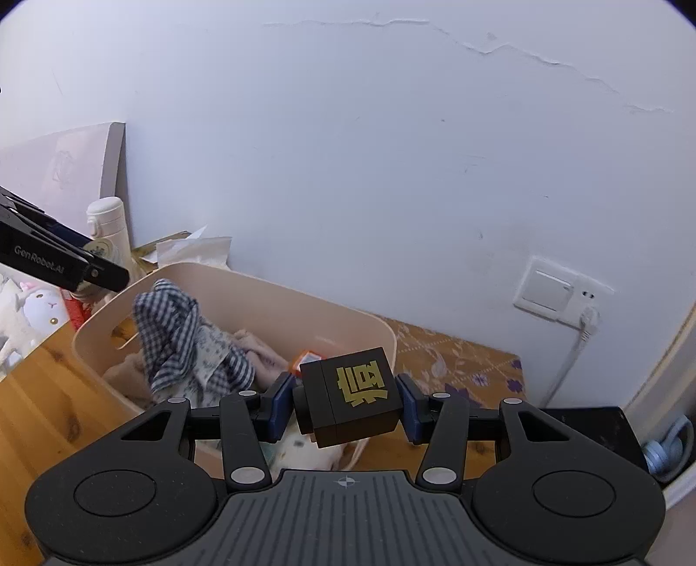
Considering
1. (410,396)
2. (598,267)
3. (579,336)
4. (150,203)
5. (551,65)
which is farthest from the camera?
(150,203)

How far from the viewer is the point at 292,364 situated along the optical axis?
1.198ft

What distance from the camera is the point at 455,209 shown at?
1.349 ft

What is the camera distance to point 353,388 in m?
0.12

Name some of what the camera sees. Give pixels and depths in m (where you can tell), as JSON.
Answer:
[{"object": "black box", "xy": [352, 394], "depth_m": 0.116}, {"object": "wooden counter", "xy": [39, 392]}, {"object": "checked cloth", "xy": [173, 330], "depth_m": 0.255}]

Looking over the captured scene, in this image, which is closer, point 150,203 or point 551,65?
point 551,65

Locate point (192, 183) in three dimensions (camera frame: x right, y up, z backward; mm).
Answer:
(-239, 209, -485)

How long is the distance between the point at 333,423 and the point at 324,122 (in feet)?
1.32

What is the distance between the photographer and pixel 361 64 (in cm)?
33.8

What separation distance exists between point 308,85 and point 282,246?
24.7cm

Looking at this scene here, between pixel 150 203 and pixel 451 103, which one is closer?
pixel 451 103

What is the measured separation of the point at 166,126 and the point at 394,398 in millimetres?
560

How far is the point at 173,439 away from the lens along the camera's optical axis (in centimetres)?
6.8

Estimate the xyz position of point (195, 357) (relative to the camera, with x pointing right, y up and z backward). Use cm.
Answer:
(-12.1, -4.0, -26.5)

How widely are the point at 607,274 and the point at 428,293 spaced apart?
0.30 metres

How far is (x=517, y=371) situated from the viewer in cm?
44.3

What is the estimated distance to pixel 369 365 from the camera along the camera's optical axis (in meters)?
0.12

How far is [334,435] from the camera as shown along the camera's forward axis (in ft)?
0.37
